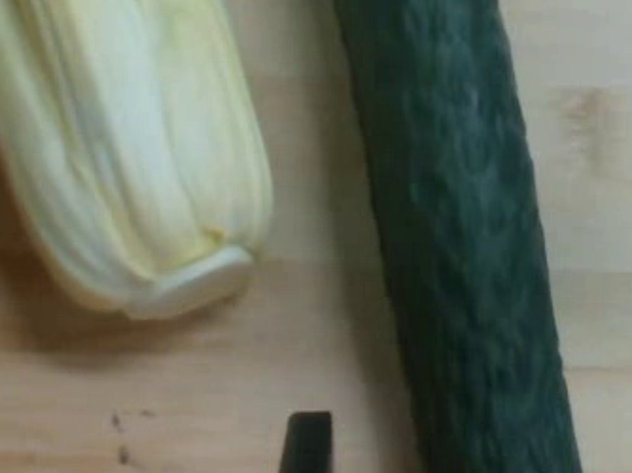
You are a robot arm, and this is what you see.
Measured from the camera, the cucumber at pixel [447, 167] is 0.245 m away.
The point at [277, 167] is at a depth of 0.288 m.
The point at [140, 48] sits 0.256 m from the camera.
Along the camera's viewing axis, the point at [403, 150] is 0.251 m out.
Between the point at [403, 150] and the cucumber at pixel [447, 167], the distance is 0.012 m.
The camera's distance to the point at [239, 396] comes out to 0.274 m.
The real-world distance between the point at [631, 290] and the point at [55, 146] is approximately 0.140 m.
